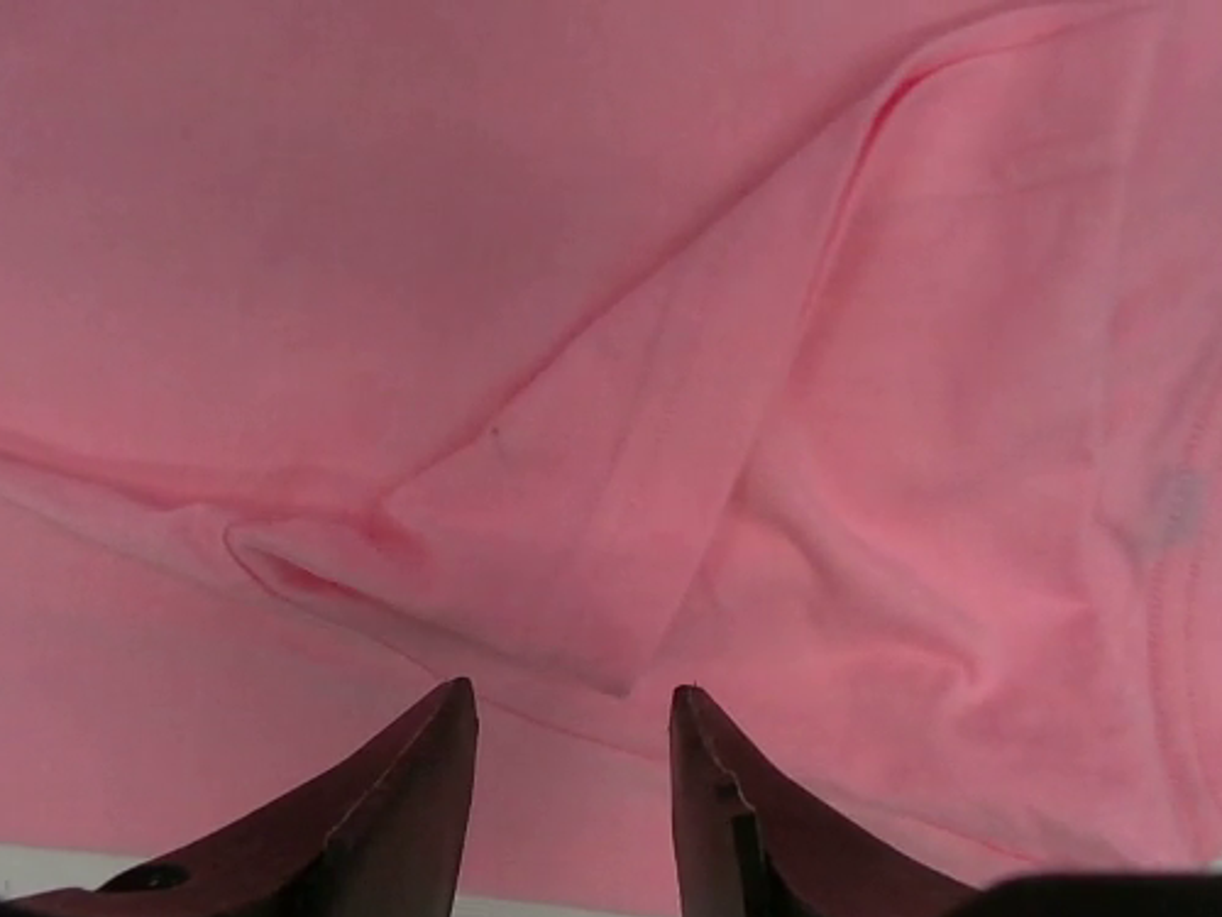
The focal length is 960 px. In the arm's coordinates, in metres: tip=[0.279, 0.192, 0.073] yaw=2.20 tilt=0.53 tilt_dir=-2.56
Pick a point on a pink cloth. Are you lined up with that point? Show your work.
Pink cloth: at (841, 365)
Where the gripper would land: (575, 601)
Offset right in the image ~ 0.052 m
Offset up in the image ~ 0.046 m
Image right, in the arm's axes = (cos(yaw), sin(yaw)) = (cos(2.20), sin(2.20)) = (-0.589, 0.808)
Image up, in the arm's axes = (-sin(yaw), cos(yaw)) = (-0.808, -0.589)
Move = offset right * image right + offset up * image up = 0.052 * (-0.589, 0.808) + 0.046 * (-0.808, -0.589) = (-0.068, 0.015) m
Target = tip + move = (0.279, 0.192) + (-0.068, 0.015) = (0.211, 0.207) m
Length of the move = sqrt((-0.068)**2 + 0.015**2) = 0.070 m
Lined up (within 0.02 m)? 0.070 >= 0.02, so no
